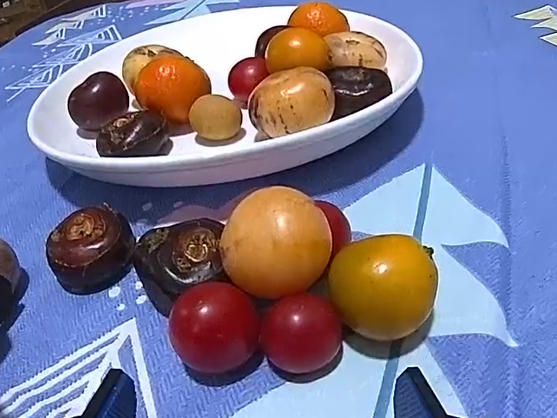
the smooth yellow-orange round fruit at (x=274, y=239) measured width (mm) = 36
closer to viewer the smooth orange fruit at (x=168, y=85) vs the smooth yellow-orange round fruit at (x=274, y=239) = smooth yellow-orange round fruit
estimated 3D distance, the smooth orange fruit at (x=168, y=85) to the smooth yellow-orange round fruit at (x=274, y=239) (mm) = 149
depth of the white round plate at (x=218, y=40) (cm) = 37.1
